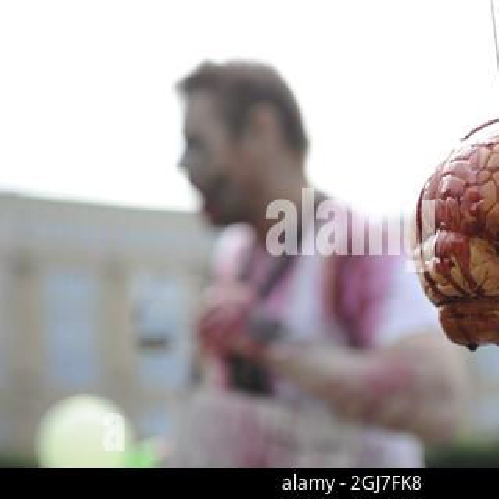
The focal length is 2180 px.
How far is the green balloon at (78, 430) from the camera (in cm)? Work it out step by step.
Edges: (35, 433), (133, 433)
Actual size ≈ 15.0 cm
Apparent size = 133 - 35 = 98 px
Distance from the camera = focal length * actual size / apparent size = 2180 * 15.0 / 98 = 333.7 cm
